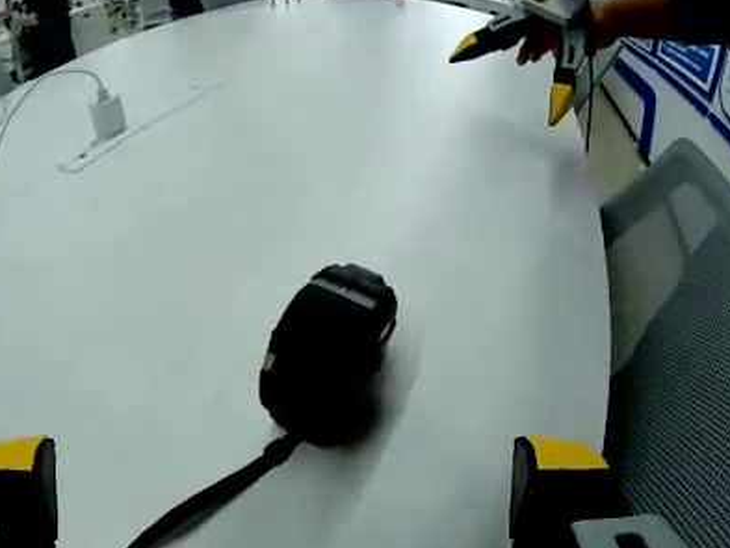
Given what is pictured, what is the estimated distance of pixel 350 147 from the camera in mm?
438

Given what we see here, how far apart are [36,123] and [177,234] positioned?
0.478 metres

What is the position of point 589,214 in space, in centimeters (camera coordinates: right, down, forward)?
(27.0, -6.7, 40.9)

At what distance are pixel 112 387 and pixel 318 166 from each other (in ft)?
0.973

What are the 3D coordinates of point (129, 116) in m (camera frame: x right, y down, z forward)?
(-0.341, -0.237, 0.471)

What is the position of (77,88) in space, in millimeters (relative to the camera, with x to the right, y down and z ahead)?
(-566, -382, 570)

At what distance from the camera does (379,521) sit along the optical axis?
0.595 ft

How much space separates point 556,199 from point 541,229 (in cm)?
7.3

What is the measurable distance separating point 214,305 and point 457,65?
72.9 cm

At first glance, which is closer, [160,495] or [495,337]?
[160,495]

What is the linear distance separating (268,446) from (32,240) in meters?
0.313

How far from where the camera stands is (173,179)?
1.200 ft

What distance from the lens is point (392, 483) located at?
19.7cm

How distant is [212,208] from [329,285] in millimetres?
214

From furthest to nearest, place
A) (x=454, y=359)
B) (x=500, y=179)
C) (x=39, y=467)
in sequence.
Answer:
(x=500, y=179) > (x=454, y=359) > (x=39, y=467)

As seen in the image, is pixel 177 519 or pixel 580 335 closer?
pixel 177 519

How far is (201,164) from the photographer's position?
389 mm

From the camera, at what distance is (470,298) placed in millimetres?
305

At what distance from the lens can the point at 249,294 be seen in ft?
0.911

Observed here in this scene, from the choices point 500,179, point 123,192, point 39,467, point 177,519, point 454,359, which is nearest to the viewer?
point 39,467

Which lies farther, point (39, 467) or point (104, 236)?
point (104, 236)

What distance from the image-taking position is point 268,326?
261 millimetres

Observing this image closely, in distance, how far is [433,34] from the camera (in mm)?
969
